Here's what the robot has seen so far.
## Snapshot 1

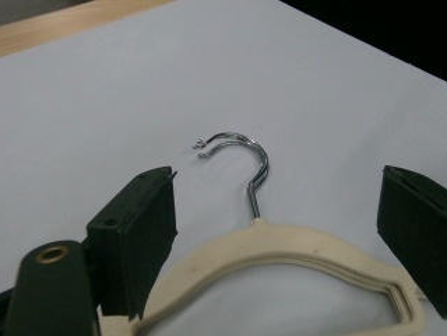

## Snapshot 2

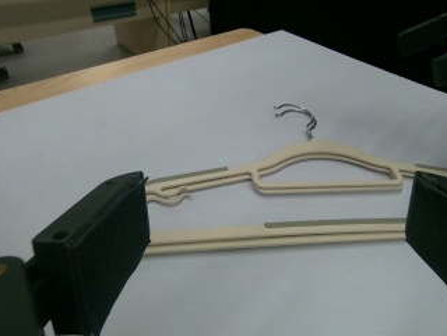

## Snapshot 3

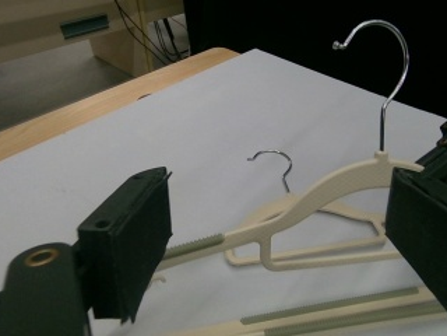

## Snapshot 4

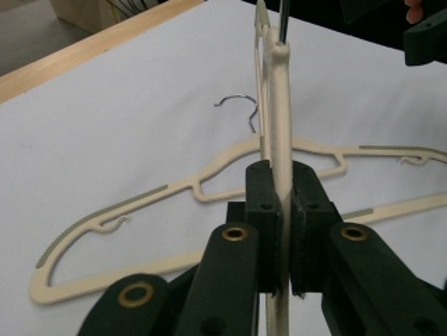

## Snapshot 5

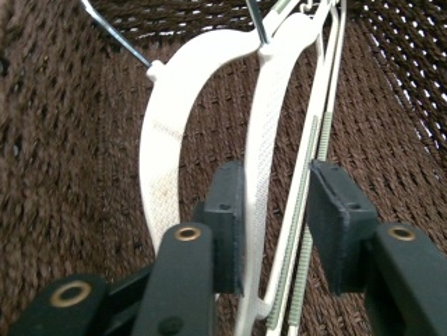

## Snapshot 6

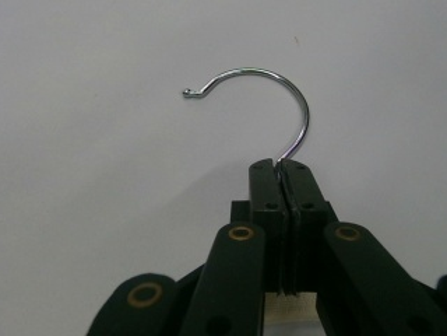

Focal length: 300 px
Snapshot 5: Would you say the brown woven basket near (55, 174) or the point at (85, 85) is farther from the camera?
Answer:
Probably the point at (85, 85).
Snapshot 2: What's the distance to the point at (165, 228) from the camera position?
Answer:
25.4 cm or so.
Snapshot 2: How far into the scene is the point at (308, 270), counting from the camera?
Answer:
The camera is 22.9 cm from the point at (308, 270).
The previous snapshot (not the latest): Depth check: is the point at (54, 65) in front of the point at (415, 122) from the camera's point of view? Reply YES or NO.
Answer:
YES.
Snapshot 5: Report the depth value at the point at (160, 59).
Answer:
27.4 cm from the camera.
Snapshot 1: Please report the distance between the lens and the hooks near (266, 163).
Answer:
Its depth is about 22.7 cm.
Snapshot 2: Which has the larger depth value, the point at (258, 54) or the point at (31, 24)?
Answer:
The point at (31, 24) is further away.
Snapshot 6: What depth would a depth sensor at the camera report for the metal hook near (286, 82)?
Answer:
Maybe 13.0 cm.
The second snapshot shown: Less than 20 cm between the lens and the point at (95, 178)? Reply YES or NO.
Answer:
NO.
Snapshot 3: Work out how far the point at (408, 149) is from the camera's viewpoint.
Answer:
Roughly 37.7 cm.
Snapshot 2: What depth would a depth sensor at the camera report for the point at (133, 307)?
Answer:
Close to 20.7 cm.
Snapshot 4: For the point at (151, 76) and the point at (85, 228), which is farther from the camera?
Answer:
The point at (151, 76) lies farther out.
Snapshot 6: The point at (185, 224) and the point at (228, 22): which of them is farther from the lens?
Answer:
The point at (228, 22), it's more distant.
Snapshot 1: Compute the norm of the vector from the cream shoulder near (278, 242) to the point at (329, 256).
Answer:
approx 3.1 cm
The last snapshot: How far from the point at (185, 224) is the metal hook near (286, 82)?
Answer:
That's roughly 7.4 cm.
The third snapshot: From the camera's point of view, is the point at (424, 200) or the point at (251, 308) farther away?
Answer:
The point at (251, 308).
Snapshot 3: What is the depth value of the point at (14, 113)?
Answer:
It's about 152.4 cm away.
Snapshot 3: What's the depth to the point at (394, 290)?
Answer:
I'd say 24.3 cm.
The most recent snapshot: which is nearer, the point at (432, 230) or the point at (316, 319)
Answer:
The point at (316, 319) is closer.
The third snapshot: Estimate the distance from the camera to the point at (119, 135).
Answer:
Close to 40.5 cm.
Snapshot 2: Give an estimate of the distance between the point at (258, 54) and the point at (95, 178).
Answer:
37.1 cm
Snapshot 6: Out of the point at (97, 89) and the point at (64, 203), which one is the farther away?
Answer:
That would be the point at (97, 89).
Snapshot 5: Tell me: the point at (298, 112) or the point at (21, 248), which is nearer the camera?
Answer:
The point at (21, 248).
